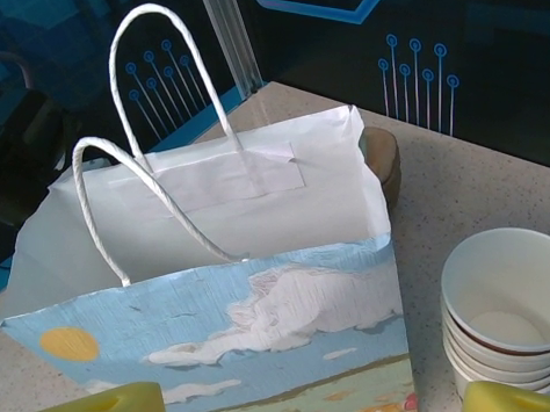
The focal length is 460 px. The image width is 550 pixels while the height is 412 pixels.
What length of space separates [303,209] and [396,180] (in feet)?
0.66

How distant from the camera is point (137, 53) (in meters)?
0.76

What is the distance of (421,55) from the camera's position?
1.939 ft

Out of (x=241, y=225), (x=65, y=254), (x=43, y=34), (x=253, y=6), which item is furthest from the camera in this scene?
(x=253, y=6)

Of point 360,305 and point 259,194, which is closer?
point 360,305

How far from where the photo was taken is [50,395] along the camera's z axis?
520 millimetres

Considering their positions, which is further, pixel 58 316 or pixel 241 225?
pixel 241 225

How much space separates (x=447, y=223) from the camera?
0.53 m

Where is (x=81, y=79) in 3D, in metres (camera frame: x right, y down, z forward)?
(-0.290, -0.190, 0.717)

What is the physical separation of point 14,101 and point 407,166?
1.513 ft

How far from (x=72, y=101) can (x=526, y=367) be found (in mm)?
700

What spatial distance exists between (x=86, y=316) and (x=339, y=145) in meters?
0.18

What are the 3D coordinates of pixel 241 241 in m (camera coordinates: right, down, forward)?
(-0.026, 0.029, 0.366)

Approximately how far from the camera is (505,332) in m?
0.33

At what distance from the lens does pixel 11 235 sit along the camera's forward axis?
0.72 m

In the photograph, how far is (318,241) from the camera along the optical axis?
0.37m

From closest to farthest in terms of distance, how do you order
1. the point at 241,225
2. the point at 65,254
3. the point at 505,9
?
the point at 65,254 < the point at 241,225 < the point at 505,9

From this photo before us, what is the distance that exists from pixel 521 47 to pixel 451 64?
0.302ft

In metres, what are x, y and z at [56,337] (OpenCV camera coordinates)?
(-0.116, 0.070, 0.245)

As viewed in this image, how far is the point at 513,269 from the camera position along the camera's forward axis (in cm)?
30.6

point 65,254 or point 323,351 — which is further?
point 65,254

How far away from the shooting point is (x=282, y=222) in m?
0.35

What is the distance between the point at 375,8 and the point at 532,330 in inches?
17.75
